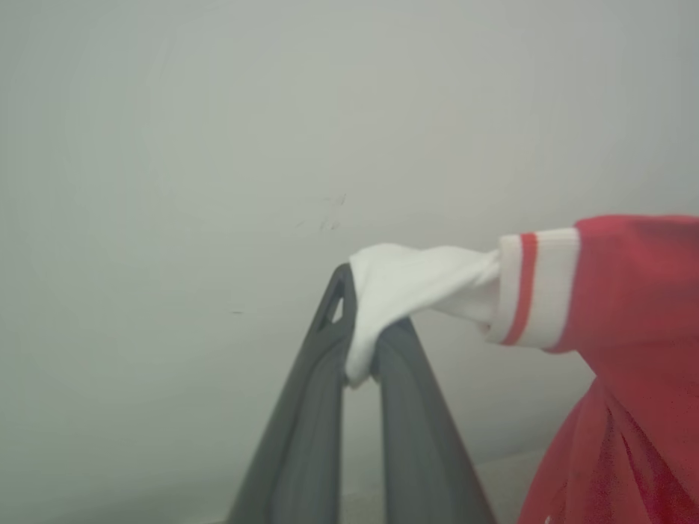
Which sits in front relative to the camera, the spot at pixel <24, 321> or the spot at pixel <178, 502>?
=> the spot at pixel <24, 321>
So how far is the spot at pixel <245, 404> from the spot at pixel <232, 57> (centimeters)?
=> 39.6 cm
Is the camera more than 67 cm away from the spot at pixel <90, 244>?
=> nope
